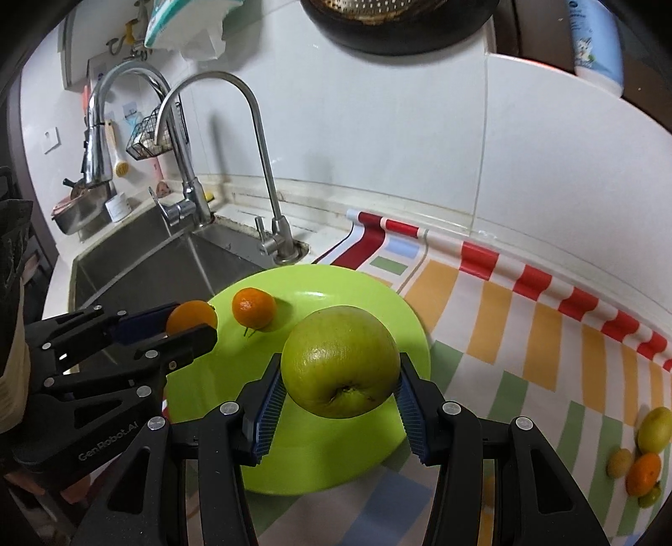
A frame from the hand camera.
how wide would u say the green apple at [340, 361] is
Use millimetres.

roughly 45 millimetres

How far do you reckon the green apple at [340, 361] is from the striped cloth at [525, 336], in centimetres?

roughly 21.4 centimetres

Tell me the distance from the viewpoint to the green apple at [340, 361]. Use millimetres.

roughly 83 millimetres

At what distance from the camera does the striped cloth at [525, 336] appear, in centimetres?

roughly 20.0 centimetres

